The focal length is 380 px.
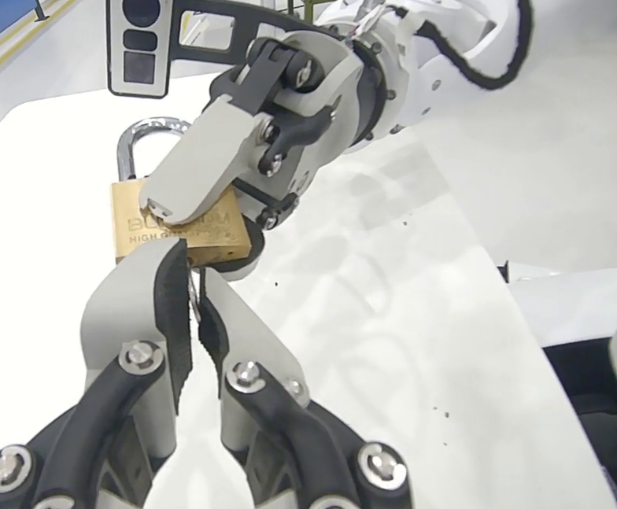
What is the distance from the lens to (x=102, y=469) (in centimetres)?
6.2

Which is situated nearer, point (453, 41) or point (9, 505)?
point (9, 505)

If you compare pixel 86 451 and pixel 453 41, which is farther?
pixel 453 41

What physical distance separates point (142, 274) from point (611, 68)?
2.83 metres

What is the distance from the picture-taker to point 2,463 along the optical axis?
0.06 m

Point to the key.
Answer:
[194,298]

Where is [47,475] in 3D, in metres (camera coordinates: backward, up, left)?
(-0.056, -0.040, 0.046)

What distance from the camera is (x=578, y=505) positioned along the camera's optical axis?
0.700 ft

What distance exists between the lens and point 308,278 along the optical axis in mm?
312

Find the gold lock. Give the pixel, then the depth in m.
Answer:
[137,213], 0.117 m

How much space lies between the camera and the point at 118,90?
7.68 inches

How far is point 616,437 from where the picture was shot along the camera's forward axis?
539 millimetres

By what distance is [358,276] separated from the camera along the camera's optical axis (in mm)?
316

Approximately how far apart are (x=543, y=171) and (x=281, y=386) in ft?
5.77

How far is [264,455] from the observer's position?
79 millimetres

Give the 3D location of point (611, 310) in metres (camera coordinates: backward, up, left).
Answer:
(-0.622, -0.080, -0.427)

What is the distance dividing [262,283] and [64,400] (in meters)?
0.17

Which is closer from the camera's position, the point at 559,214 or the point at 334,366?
the point at 334,366

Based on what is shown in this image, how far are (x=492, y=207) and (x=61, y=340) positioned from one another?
1.43 meters
